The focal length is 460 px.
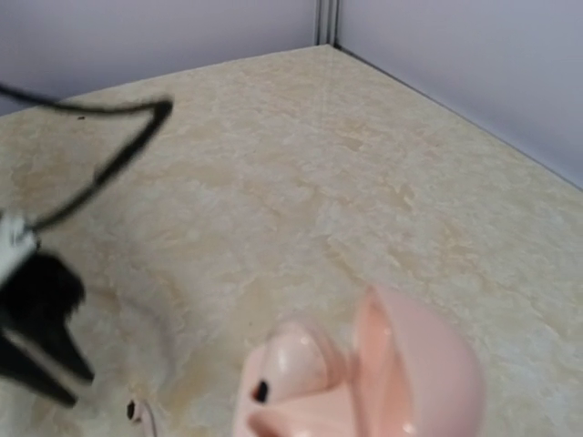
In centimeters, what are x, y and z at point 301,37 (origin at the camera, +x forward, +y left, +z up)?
(89.7, -3.0, 36.3)

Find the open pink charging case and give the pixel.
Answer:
[383,373]

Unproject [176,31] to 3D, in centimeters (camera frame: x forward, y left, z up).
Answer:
(75.3, 19.0, 32.1)

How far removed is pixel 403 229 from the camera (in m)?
0.444

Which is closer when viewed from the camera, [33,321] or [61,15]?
[33,321]

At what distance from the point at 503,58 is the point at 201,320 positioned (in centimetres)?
52.7

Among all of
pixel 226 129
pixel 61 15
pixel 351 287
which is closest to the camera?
pixel 351 287

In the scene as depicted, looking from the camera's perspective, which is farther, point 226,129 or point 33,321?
point 226,129

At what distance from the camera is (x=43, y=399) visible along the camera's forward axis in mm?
294

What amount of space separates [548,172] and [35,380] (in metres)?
0.575

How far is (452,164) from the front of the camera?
1.773 feet

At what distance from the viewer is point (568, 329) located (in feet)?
1.143

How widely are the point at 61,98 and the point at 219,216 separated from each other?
444mm

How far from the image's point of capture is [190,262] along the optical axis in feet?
1.327

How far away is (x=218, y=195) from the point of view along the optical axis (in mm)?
482

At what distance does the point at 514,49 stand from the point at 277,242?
1.395 feet

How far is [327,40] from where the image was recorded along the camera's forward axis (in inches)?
35.70

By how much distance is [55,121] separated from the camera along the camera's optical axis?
2.007 feet
